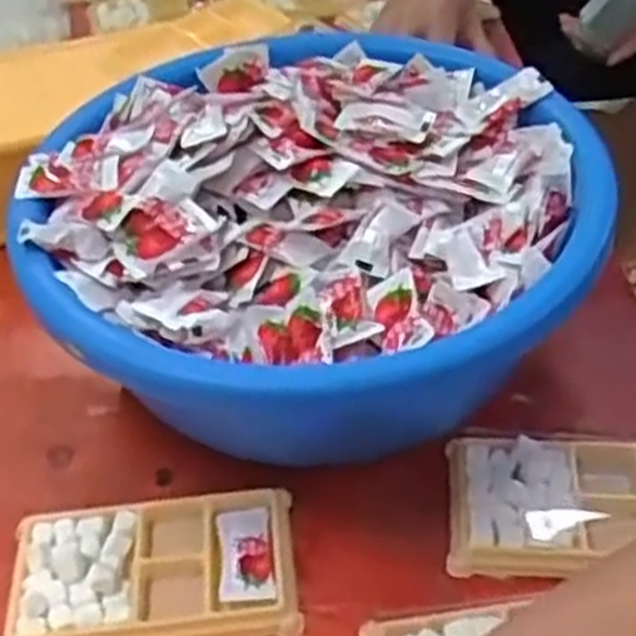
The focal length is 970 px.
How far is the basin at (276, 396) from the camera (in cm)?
56.1
